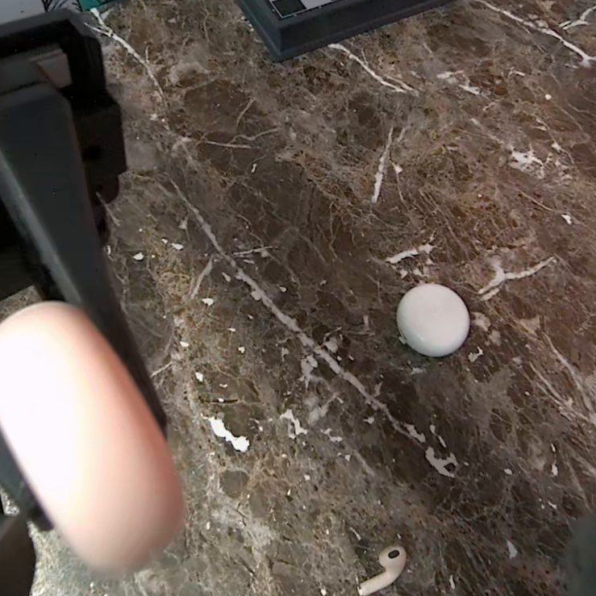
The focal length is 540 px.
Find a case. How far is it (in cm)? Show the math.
Position in the image: (82, 437)
Edge pixels: (15, 312), (150, 559)
Size in the image = sqrt((150 - 15)^2 + (559 - 312)^2) = 281 px
Actual size: about 4.8 cm
Distance from the camera = focal length * actual size / size in the image = 540 * 4.8 / 281 = 9.2 cm
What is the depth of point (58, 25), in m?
0.148
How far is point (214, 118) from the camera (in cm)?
51.0
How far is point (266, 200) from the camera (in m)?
0.457
